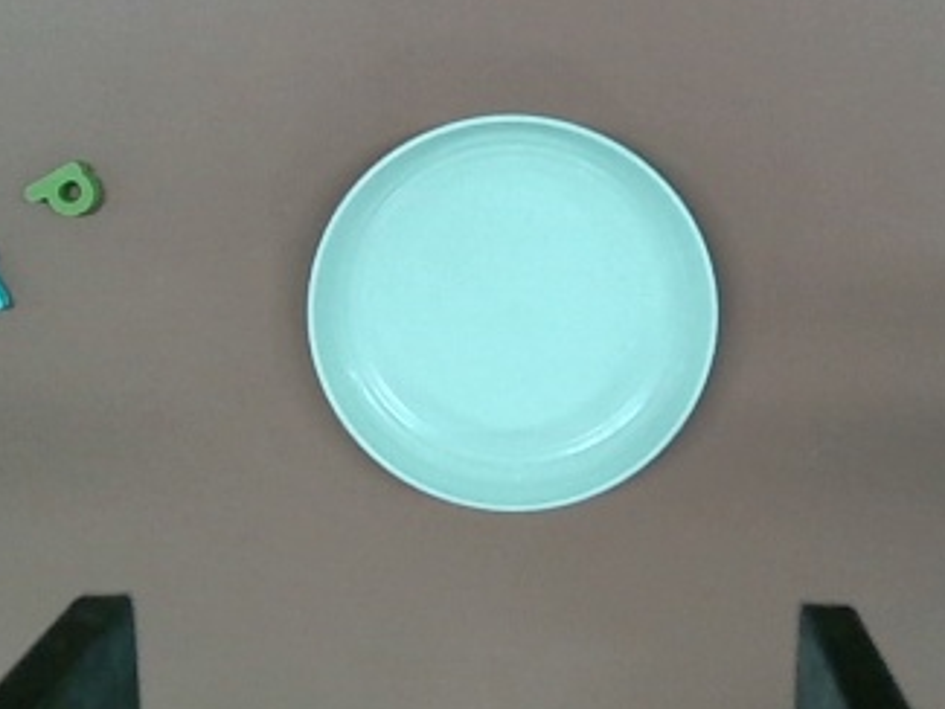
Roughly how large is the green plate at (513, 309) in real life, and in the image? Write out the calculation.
Physical size ≈ 20.0 cm
Opposite edges: (309, 315), (719, 315)
Size in pixels = 719 − 309 = 410 px
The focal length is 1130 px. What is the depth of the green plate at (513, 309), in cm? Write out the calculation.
Distance = focal length × physical size / size in pixels = 1130 × 20.0 / 410 = 55.1 cm
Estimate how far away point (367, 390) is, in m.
0.57
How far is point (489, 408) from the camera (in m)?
0.58
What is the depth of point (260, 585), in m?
0.60
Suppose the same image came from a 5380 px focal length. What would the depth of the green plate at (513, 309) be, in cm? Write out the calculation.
Distance = focal length × physical size / size in pixels = 5380 × 20.0 / 410 = 262.4 cm
